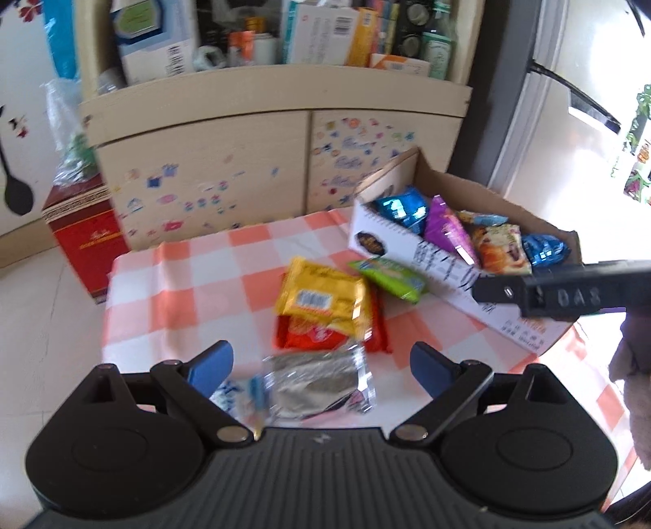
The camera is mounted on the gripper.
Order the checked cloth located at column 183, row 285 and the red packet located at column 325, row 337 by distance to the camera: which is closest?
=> red packet
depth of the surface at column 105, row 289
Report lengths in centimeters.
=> 58.2
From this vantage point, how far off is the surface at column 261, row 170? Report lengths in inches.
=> 14.4
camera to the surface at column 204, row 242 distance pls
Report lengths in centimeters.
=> 37.9
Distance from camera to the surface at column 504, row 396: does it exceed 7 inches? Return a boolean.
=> false
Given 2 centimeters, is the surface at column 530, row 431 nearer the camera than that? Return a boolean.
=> false
